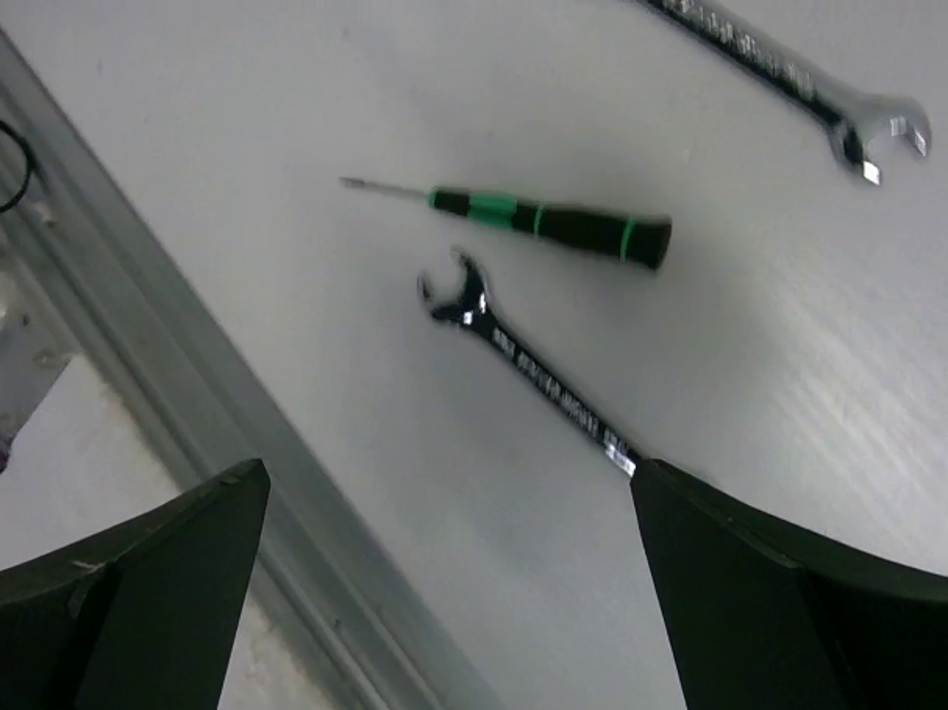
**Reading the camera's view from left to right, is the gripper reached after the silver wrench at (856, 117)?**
No.

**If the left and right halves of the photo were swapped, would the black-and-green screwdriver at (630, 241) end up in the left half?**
Yes.

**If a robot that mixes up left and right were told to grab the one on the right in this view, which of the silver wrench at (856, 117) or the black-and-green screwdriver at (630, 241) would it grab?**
The black-and-green screwdriver.

